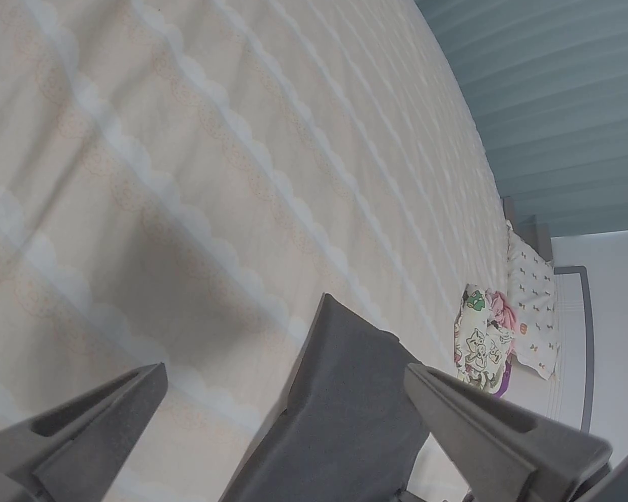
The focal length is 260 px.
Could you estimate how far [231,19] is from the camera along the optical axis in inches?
6.94

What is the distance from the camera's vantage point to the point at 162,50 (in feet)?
0.443

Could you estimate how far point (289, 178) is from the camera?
0.691 feet

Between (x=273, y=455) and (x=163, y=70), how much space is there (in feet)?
0.923

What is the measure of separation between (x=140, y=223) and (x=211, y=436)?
0.144 m

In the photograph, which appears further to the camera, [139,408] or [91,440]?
[139,408]

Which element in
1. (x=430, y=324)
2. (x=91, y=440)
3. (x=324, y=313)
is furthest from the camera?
(x=430, y=324)

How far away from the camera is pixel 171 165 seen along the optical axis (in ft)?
0.468

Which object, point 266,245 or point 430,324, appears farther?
point 430,324

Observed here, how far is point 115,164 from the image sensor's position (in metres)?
0.118

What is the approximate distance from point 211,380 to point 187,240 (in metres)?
0.091

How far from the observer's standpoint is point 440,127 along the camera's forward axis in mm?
549

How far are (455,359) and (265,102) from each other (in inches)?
22.06

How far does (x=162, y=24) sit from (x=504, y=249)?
1385 millimetres

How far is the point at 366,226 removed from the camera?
0.284 meters

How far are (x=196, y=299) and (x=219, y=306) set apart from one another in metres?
0.016

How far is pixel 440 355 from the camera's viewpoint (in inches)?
17.01

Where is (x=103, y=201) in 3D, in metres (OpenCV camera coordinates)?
(-0.113, -0.026, 0.113)

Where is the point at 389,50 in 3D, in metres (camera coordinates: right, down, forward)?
(0.153, -0.375, 0.413)

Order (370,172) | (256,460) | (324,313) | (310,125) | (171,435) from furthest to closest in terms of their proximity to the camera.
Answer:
(370,172) > (310,125) > (324,313) > (256,460) > (171,435)

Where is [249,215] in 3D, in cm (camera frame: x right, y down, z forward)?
(-4.6, -2.6, 18.2)

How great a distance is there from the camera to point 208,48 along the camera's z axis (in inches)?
6.31
